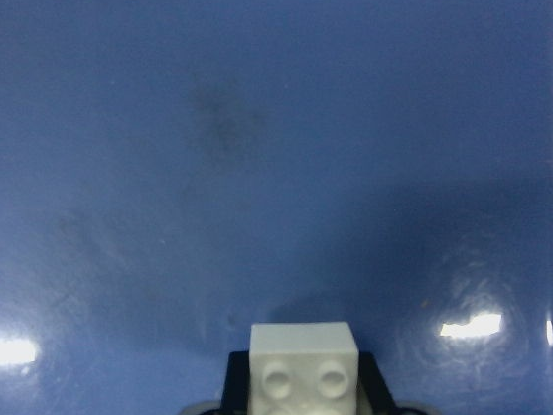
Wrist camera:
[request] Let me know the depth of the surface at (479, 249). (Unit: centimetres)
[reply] approximately 15.3 centimetres
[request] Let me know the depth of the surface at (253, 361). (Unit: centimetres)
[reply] approximately 13.8 centimetres
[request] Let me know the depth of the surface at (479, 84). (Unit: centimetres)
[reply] approximately 14.7 centimetres
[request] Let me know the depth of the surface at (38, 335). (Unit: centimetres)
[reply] approximately 16.4 centimetres
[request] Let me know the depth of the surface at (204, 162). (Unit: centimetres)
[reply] approximately 15.4 centimetres
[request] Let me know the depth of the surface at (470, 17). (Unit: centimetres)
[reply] approximately 14.5 centimetres
